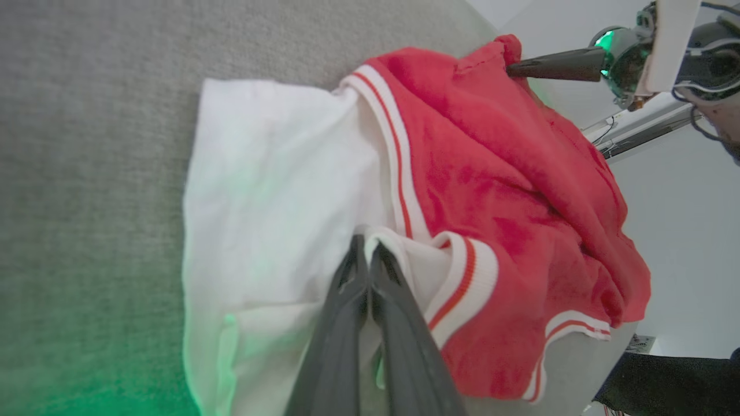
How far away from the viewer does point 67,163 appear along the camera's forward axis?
6.6cm

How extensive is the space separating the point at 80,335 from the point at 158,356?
0.017m

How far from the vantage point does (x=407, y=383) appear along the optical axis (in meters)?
0.056

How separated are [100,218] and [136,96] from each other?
0.035 m

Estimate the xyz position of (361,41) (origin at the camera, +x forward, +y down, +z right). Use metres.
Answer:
(0.146, -0.082, -0.003)

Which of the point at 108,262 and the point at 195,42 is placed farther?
the point at 195,42

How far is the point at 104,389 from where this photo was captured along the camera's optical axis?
2.40 inches

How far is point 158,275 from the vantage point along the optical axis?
0.072 m

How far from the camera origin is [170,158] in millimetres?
79

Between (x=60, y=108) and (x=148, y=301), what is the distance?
53 millimetres

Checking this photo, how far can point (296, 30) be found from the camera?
0.397 feet

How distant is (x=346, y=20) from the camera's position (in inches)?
5.69

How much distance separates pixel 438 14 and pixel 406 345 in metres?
0.238

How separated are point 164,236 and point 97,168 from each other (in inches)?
0.91

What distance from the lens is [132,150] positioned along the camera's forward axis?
0.074 m

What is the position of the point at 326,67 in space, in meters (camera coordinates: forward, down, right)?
(0.124, -0.058, -0.018)

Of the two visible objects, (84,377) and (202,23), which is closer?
(84,377)

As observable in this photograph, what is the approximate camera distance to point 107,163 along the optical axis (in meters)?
0.071

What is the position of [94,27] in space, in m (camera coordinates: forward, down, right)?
(0.077, -0.050, -0.078)
